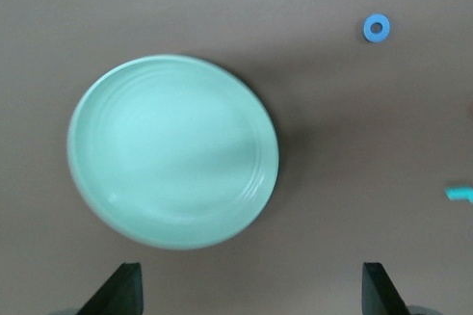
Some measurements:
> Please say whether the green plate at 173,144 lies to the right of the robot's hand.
No.
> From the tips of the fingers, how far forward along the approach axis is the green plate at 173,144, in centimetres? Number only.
21.2
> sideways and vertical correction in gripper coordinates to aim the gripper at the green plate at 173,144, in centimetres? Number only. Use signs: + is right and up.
-9.3, 2.9
